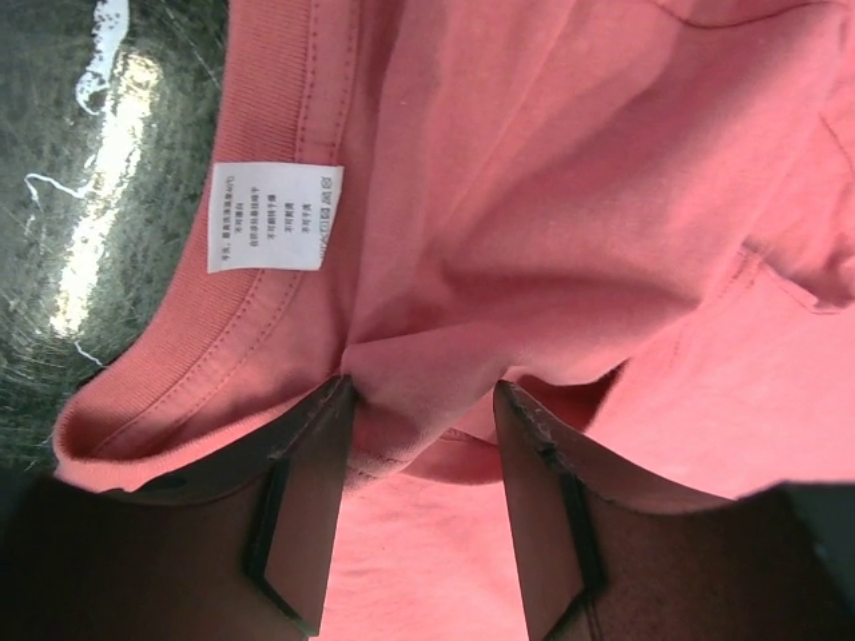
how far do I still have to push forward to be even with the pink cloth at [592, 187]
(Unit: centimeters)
About 2.9 centimeters along the axis.
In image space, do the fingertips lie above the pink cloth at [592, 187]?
No.
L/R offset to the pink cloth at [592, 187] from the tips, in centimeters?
It's 4.3 centimeters to the right.
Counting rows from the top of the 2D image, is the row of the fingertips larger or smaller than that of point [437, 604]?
The row number is smaller for the fingertips.
